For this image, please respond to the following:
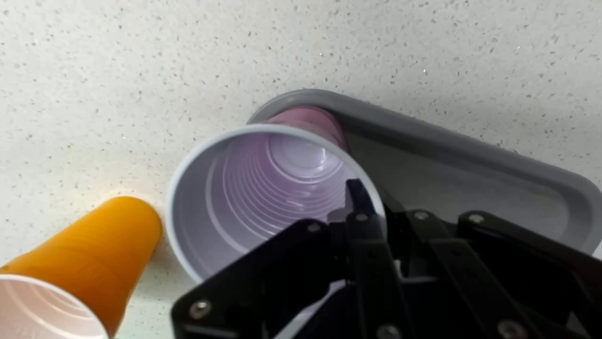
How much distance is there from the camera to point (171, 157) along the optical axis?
0.285m

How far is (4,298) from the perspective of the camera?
0.230 metres

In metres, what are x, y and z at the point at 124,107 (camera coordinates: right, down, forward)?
(-0.140, -0.045, 0.269)

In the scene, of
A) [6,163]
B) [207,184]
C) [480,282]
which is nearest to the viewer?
[480,282]

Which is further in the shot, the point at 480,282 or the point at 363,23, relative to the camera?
the point at 363,23

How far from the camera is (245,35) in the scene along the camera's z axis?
0.244 metres

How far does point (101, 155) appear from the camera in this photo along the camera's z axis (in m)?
0.286

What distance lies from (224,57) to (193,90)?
3.6 centimetres

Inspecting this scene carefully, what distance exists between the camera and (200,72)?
0.255m

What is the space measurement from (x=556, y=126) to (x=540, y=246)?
0.202 meters

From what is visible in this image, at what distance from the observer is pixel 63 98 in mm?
267

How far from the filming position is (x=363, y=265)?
0.091 m

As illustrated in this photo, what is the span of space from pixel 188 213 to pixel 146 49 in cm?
15.1

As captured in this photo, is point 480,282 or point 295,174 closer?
point 480,282

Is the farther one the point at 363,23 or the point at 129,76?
the point at 129,76

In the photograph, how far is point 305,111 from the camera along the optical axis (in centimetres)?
22.5

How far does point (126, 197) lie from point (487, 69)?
1.009 feet

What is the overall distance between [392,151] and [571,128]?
135 mm

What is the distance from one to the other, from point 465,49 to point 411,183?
0.108 meters

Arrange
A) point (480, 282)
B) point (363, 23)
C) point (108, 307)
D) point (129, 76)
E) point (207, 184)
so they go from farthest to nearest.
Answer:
point (129, 76)
point (363, 23)
point (108, 307)
point (207, 184)
point (480, 282)

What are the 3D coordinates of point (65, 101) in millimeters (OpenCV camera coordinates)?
(-187, -50, 269)

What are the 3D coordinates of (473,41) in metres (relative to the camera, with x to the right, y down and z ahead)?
(0.118, -0.087, 0.239)

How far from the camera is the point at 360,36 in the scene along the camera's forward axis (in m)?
0.241
